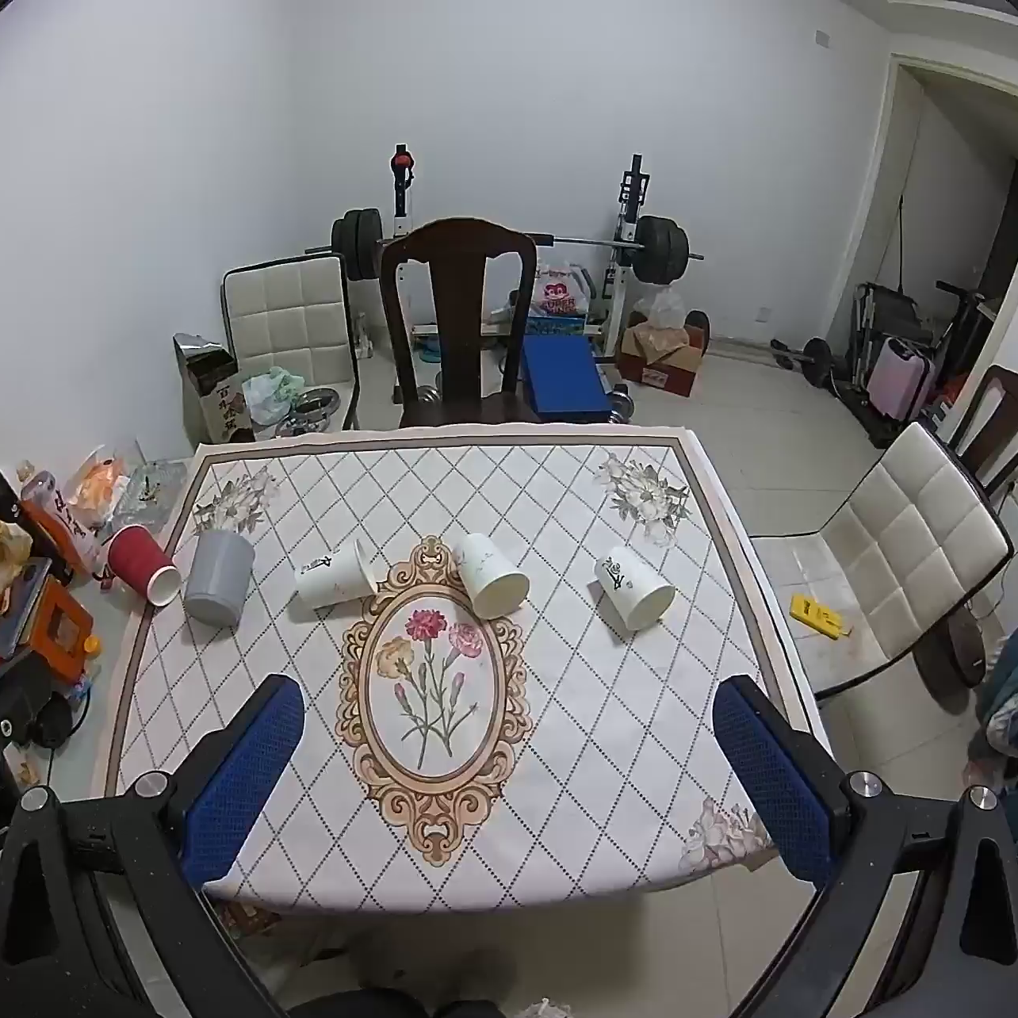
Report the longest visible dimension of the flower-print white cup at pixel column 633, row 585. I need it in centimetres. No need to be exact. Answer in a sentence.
Measured along its longest side, the flower-print white cup at pixel column 633, row 585 is about 10 centimeters.
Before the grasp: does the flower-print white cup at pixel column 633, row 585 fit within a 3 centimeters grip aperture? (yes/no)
no
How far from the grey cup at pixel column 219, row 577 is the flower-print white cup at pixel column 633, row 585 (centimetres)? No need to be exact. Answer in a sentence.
Measured point to point, the flower-print white cup at pixel column 633, row 585 and the grey cup at pixel column 219, row 577 are 49 centimeters apart.
